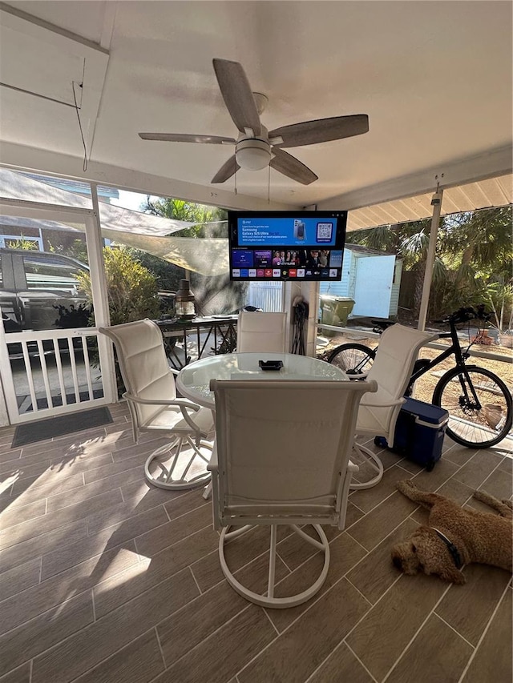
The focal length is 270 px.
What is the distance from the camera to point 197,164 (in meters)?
2.69

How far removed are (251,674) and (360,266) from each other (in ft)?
12.8

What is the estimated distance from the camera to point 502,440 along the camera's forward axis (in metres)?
2.61

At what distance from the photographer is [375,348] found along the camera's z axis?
353 centimetres

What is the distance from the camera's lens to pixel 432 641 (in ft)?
3.82

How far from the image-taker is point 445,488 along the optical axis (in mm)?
2035

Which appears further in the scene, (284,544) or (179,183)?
(179,183)

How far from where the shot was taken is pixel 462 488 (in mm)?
2037

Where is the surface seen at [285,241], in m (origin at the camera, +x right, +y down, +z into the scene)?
(0.30, -1.04, 2.81)

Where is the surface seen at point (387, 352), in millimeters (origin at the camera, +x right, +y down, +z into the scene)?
(1027, 88, 2131)

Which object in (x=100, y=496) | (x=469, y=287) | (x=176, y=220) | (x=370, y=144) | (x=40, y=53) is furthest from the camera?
(x=176, y=220)

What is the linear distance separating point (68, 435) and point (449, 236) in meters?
4.32

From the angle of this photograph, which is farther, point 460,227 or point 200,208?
point 200,208

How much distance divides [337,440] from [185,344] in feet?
10.3

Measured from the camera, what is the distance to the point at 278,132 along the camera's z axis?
151 cm

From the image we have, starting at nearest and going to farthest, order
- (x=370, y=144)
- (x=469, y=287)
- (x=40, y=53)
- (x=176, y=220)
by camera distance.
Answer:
(x=40, y=53) < (x=370, y=144) < (x=469, y=287) < (x=176, y=220)

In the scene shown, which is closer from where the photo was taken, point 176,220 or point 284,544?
point 284,544

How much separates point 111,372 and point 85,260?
1.29 meters

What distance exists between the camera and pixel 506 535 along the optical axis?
1.49 metres

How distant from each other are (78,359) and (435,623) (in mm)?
3650

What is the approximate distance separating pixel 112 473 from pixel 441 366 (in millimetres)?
3250

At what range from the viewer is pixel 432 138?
2.14 metres

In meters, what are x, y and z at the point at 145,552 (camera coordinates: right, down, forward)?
(-0.62, 1.17, 1.51)
